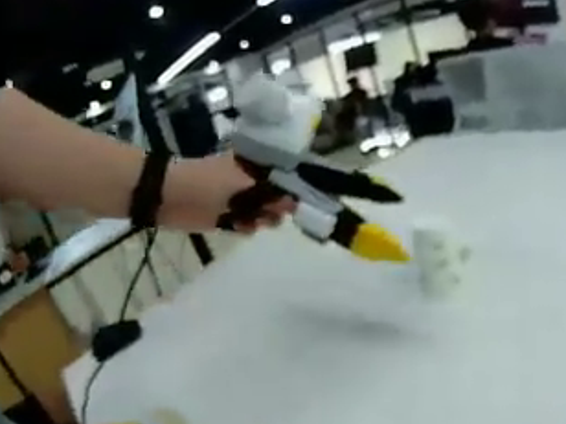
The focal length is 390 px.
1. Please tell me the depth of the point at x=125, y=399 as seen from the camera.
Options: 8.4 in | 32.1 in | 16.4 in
16.4 in
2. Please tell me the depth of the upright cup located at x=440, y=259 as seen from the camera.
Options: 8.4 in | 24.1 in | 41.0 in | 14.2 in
14.2 in
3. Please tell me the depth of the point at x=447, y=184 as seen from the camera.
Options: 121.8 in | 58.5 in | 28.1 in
28.1 in
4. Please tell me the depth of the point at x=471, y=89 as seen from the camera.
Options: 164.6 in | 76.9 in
76.9 in
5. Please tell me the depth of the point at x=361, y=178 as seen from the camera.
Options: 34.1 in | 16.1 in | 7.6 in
16.1 in
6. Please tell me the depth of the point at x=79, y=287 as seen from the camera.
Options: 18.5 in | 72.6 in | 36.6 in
72.6 in
